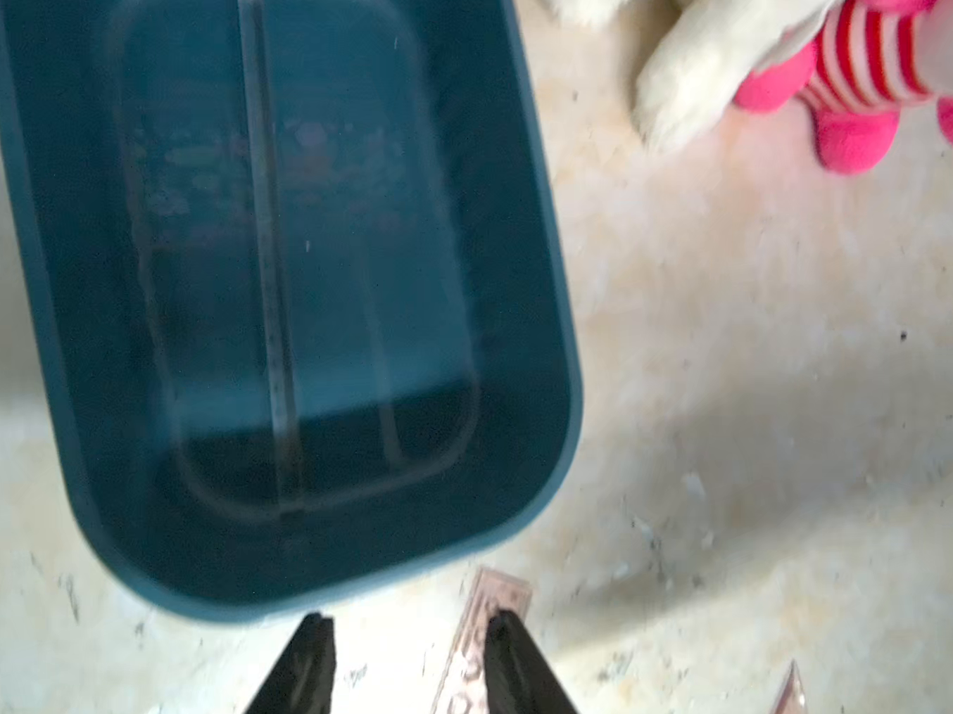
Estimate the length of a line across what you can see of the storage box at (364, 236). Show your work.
Actual span ≈ 16.1 cm
Edge pixels: (28, 296), (552, 204)
Span in the image = √((552 − 28)² + (296 − 204)²) = 532 px
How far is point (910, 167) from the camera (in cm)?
33.7
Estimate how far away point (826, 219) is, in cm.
31.1
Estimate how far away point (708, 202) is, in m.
0.282
